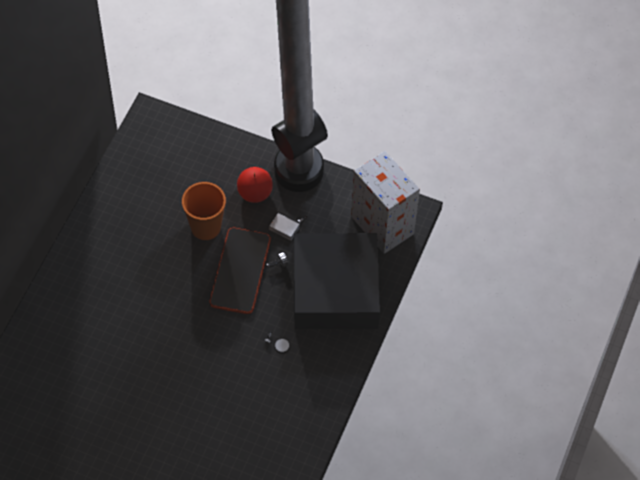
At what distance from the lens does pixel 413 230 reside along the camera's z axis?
2.988 meters

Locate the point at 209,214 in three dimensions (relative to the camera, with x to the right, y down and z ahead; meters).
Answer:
(-0.195, -0.045, 3.008)

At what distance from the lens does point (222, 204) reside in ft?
9.655

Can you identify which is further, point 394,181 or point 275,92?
point 275,92

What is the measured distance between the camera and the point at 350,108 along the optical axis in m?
3.926

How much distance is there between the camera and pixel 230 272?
116.14 inches

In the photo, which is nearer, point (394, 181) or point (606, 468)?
point (394, 181)

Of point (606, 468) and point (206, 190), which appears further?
point (606, 468)

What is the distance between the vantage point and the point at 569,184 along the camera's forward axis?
3.838 metres

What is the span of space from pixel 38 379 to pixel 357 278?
56.1 cm

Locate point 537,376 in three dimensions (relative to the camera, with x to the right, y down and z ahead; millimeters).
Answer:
(460, 288, 3604)

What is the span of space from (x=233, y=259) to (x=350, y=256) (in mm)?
209

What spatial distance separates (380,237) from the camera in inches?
116.22

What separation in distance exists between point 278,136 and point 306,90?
147 mm

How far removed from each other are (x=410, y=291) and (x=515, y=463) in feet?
1.466

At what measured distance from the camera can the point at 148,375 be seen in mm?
2861

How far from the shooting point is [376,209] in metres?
2.895
